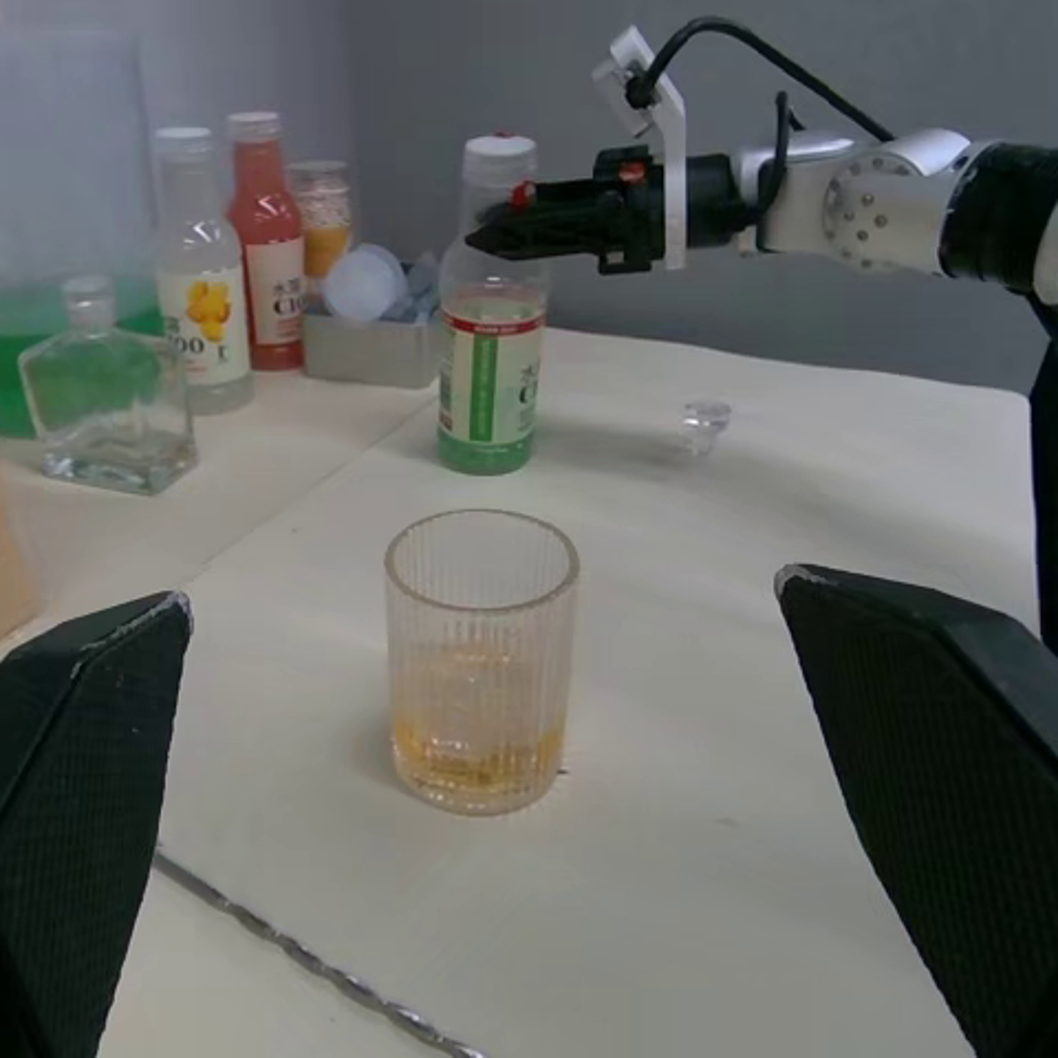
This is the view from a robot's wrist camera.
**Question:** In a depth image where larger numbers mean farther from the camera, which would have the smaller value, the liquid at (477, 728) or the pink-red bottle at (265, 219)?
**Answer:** the liquid

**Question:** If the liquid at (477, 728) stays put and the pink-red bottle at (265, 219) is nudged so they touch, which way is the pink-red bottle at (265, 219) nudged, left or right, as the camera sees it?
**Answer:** right

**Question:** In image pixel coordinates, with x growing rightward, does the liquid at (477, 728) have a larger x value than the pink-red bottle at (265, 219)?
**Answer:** yes

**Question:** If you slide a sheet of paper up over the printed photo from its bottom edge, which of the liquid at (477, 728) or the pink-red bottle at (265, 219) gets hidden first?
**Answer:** the liquid

